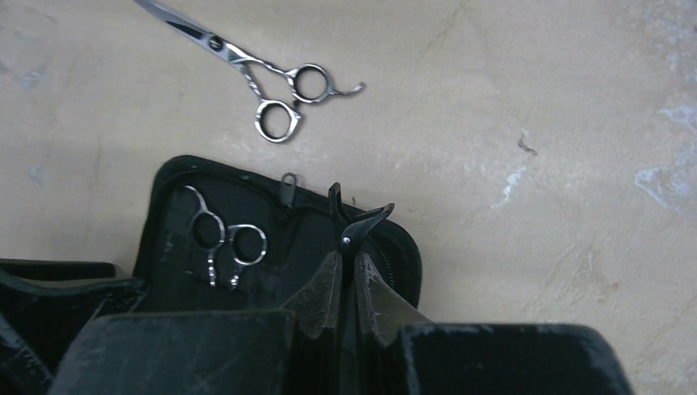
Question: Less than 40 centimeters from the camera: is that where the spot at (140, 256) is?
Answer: yes

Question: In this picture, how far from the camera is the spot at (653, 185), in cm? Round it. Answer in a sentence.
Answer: The spot at (653, 185) lies at roughly 20 centimeters from the camera.

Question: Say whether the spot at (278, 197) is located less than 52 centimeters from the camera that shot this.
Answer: yes

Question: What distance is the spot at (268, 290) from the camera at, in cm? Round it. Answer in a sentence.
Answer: The distance between the lens and the spot at (268, 290) is 23 centimeters.

